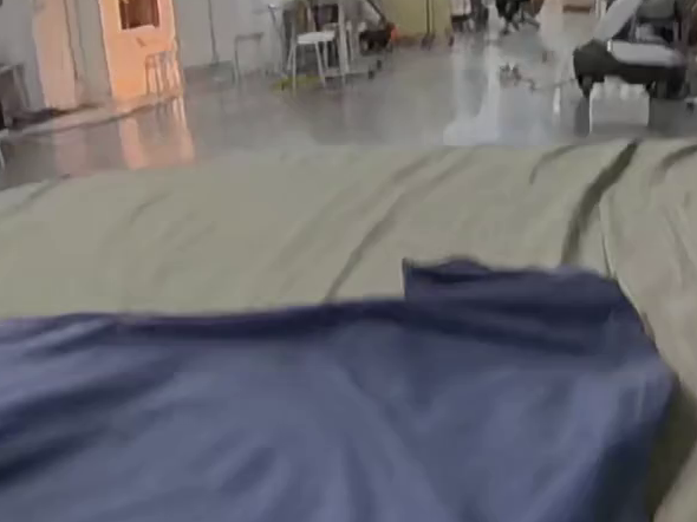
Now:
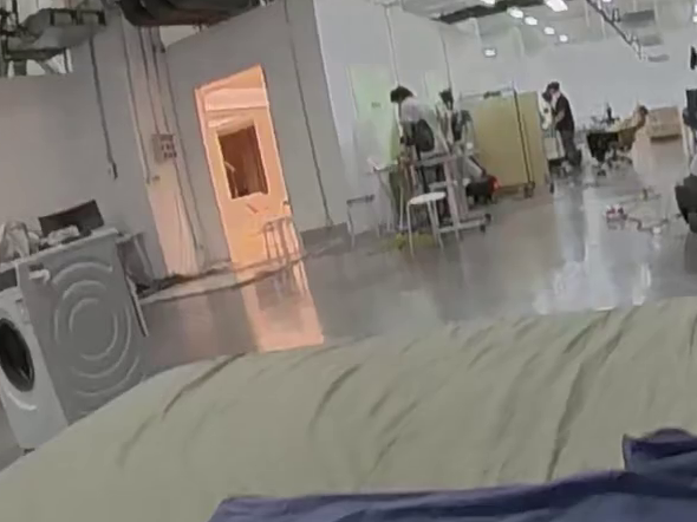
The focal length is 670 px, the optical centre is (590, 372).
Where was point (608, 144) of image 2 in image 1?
[518, 6]
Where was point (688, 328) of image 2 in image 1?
[532, 167]
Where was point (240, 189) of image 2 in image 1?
[130, 21]
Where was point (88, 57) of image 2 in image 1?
out of view
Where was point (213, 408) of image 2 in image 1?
[22, 229]
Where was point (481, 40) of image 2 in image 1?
out of view
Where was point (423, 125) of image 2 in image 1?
out of view
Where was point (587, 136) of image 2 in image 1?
out of view
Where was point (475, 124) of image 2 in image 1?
out of view
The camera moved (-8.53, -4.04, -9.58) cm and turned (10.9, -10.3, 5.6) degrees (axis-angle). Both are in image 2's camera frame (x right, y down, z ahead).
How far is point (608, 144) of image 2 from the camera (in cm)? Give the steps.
Match in image 1: (518, 6)
Lens distortion: too large to triangulate
Depth ≈ 741.6 cm
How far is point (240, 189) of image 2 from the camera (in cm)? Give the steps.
Match in image 1: (130, 21)
Lens distortion: too large to triangulate
Depth ≈ 718.4 cm
